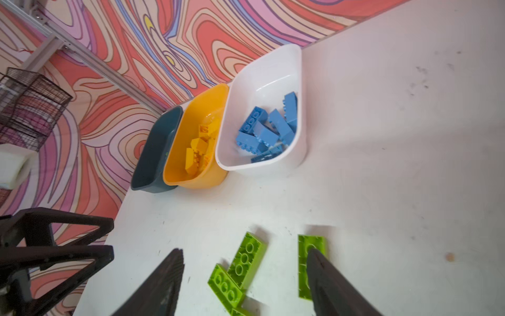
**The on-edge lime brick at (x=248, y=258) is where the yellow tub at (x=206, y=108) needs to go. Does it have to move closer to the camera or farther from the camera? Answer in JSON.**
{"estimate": "closer"}

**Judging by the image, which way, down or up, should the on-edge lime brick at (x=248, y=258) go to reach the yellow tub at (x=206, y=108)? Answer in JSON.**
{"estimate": "up"}

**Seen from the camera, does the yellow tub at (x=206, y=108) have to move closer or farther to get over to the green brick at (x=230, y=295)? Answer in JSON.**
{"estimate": "closer"}

